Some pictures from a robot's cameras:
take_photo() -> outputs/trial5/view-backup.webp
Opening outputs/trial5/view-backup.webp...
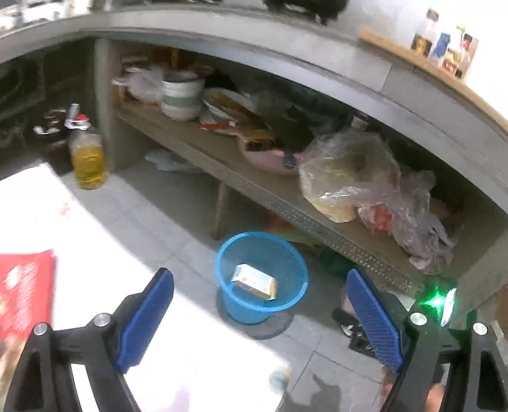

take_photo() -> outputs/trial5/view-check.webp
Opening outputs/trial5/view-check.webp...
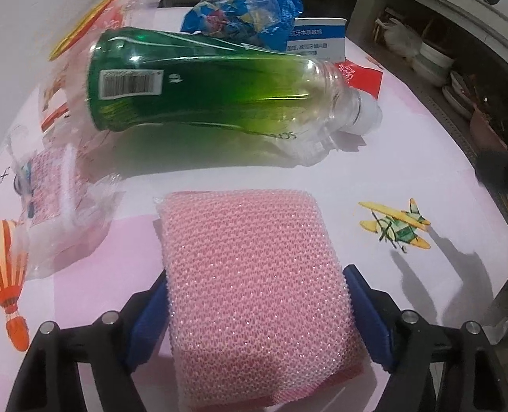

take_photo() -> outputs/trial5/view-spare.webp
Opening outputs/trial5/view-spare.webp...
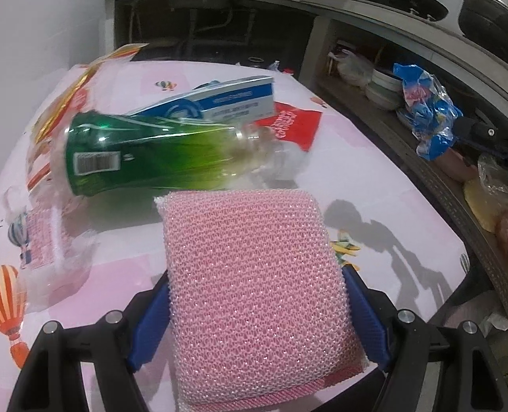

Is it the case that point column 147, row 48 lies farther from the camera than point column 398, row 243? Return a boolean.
True
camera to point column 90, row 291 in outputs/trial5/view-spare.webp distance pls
14.5cm.
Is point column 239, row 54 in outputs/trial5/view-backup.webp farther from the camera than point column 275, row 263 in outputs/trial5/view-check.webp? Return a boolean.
True
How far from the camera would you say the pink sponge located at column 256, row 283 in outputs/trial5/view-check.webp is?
9.5cm.
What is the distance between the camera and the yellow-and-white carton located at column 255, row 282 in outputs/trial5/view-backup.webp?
71.9cm.
